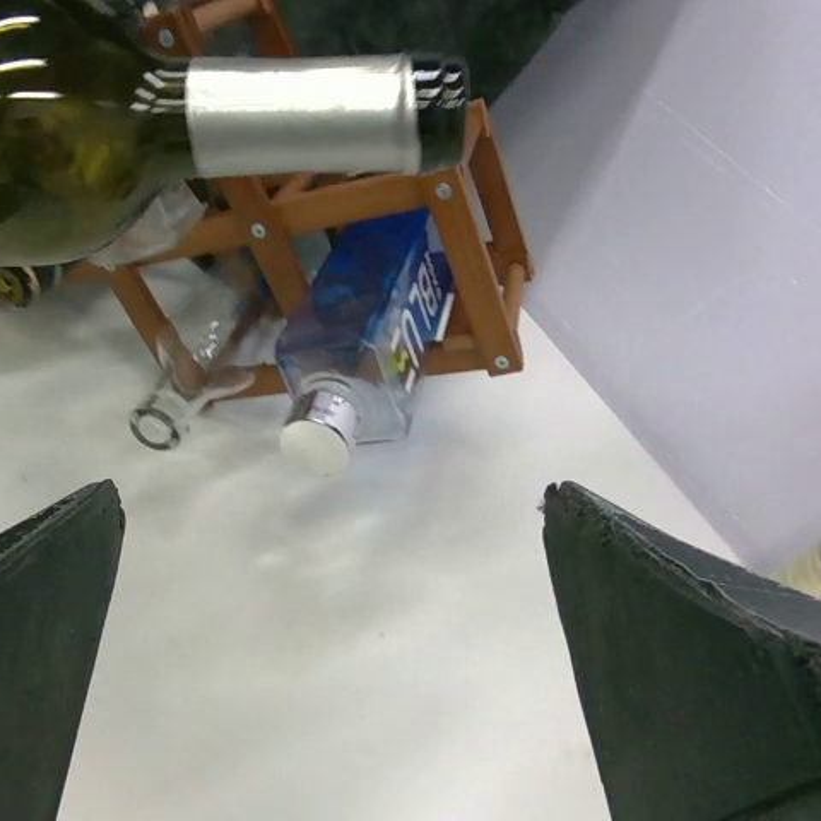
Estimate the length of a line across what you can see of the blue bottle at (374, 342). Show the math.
Real span ~ 7.0 cm
Endpoints: (295, 314), (422, 359)
Span in pixels = sqrt((422 - 295)**2 + (359 - 314)**2) = 135 px
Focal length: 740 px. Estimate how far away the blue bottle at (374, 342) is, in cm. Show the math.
Depth = focal length * real span / span in pixels = 740 * 7.0 / 135 = 38.4 cm
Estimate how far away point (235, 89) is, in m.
0.181
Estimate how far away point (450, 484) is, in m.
0.569
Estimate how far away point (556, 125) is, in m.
0.771
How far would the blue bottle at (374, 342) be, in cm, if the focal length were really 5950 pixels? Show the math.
Depth = focal length * real span / span in pixels = 5950 * 7.0 / 135 = 308.5 cm
